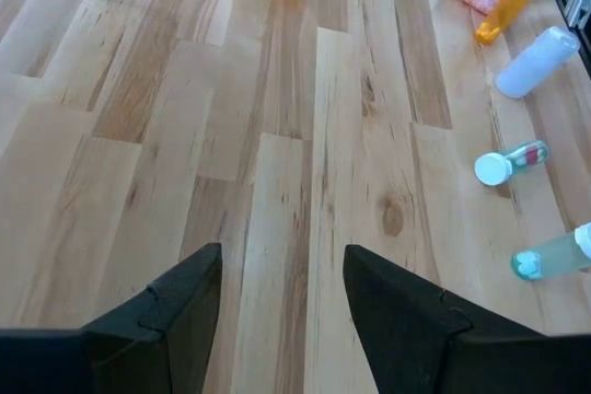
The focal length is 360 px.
Which side of the photo, top or bottom, should a crop start from so that the white bottle at (555, 45) disappears before the cap at (491, 165)?
top
If a hook dragged the cap at (491, 165) horizontally until it reached the nearer side edge of the picture, would it move left or right?
right
